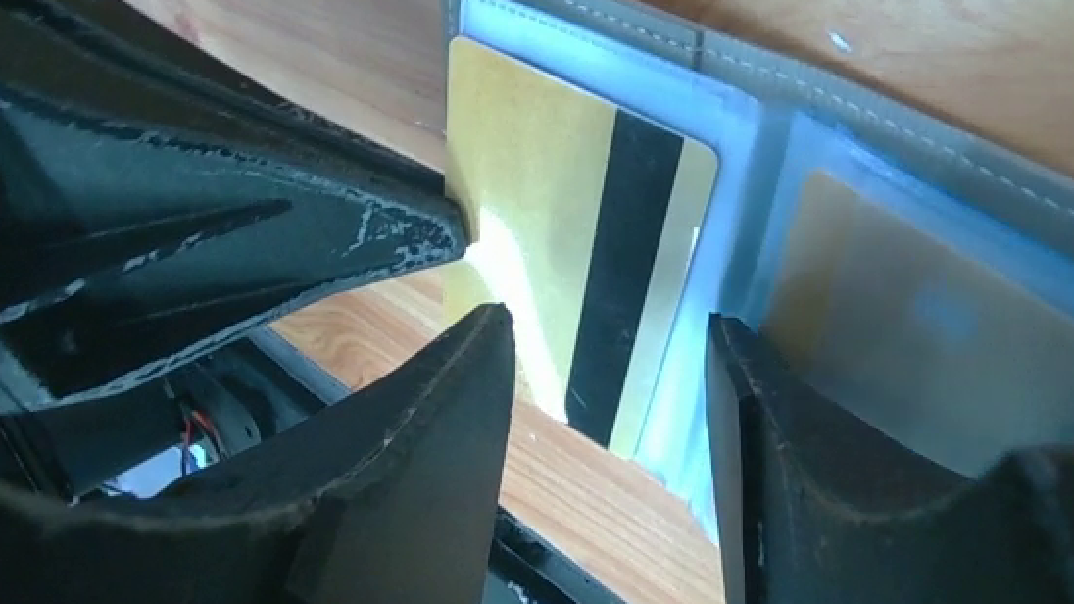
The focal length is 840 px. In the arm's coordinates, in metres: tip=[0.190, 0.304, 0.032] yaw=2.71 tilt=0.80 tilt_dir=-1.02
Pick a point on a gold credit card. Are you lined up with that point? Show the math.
Gold credit card: pixel (577, 185)
Spot straight below the gripper: (647, 301)
Gap right in the image ~ -0.014 m
Gap up in the image ~ 0.021 m
Image right, in the arm's axes = (cos(yaw), sin(yaw)) = (cos(2.71), sin(2.71)) = (-0.908, 0.418)
Image up, in the arm's axes = (-sin(yaw), cos(yaw)) = (-0.418, -0.908)
Move = gap right * image right + gap up * image up = -0.014 * (-0.908, 0.418) + 0.021 * (-0.418, -0.908) = (0.004, -0.025) m
Target = tip + move = (0.190, 0.304) + (0.004, -0.025) = (0.194, 0.279) m
Distance to move = sqrt(0.004**2 + (-0.025)**2) = 0.025 m
Lined up (within 0.02 m)? 0.025 >= 0.02, so no
